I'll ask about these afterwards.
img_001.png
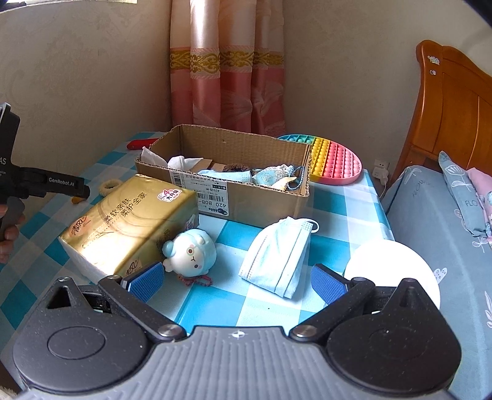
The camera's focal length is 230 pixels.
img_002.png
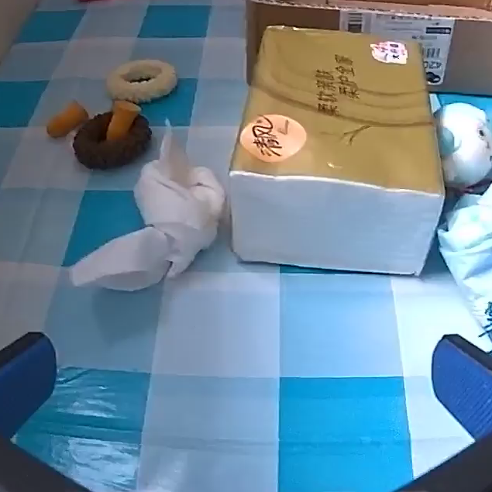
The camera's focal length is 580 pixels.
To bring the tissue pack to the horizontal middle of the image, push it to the left.
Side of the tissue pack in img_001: left.
